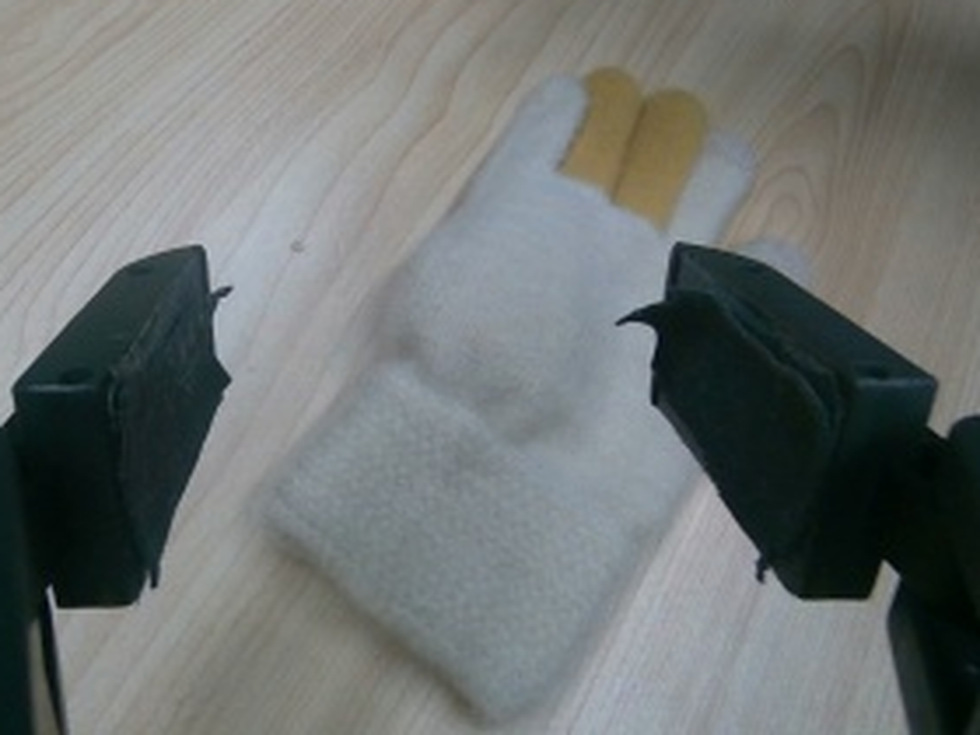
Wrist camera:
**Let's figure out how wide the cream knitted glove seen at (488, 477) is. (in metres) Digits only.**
0.092

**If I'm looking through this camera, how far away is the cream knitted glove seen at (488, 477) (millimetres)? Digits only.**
180

